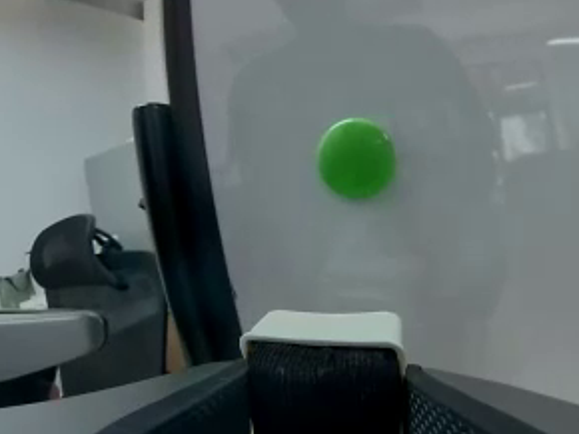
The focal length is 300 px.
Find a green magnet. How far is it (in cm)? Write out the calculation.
Position in the image: (356, 157)
Opposite edges: (357, 119), (357, 199)
Size in the image = 199 − 119 = 80 px
True size ≈ 3.4 cm
Distance from the camera = focal length × true size ÷ size in the image = 300 × 3.4 ÷ 80 = 12.8 cm
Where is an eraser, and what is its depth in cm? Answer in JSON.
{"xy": [322, 419], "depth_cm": 8.1}
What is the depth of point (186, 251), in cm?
15.0
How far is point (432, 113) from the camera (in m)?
0.118
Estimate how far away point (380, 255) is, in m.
0.134
